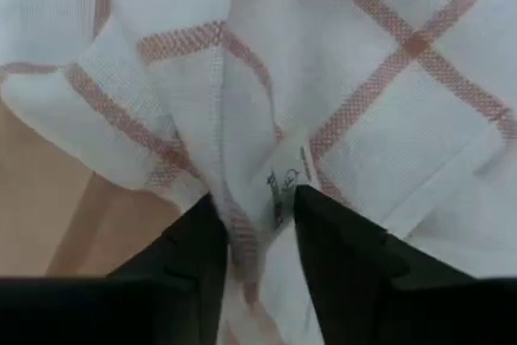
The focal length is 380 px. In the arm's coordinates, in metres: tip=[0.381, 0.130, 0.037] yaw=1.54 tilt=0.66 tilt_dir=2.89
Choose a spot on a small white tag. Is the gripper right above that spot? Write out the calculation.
Small white tag: at (281, 194)
Where the gripper would land: (266, 207)
Offset right in the picture ≈ 0.005 m
Offset up in the picture ≈ 0.004 m
Picture right, in the arm's axes = (cos(yaw), sin(yaw)) = (cos(1.54), sin(1.54)) = (0.031, 1.000)
Picture up, in the arm's axes = (-sin(yaw), cos(yaw)) = (-1.000, 0.031)
Move = offset right · picture right + offset up · picture up = 0.005 · (0.031, 1.000) + 0.004 · (-1.000, 0.031) = (-0.004, 0.005) m
Target = tip + move = (0.381, 0.130) + (-0.004, 0.005) = (0.377, 0.135) m
Distance to move = √((-0.004)² + 0.005²) = 0.006 m
Lined up (within 0.02 m)? 0.006 < 0.02, so yes
